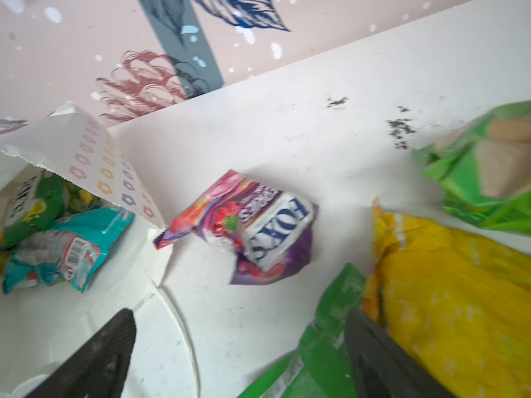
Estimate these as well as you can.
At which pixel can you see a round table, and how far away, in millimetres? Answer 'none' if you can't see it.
none
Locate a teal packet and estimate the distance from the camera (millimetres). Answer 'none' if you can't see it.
(69,248), 280mm
